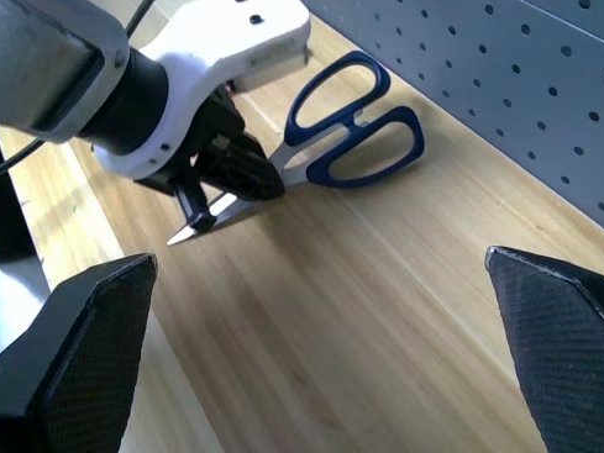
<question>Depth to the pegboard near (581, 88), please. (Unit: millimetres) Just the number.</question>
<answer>244</answer>
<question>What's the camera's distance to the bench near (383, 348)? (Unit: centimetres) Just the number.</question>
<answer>25.0</answer>
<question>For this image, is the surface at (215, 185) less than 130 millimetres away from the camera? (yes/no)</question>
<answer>no</answer>
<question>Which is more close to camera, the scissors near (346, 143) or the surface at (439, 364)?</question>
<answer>surface at (439, 364)</answer>
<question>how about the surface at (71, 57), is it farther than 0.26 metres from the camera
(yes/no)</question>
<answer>no</answer>
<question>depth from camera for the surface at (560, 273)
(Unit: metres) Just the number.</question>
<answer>0.081</answer>
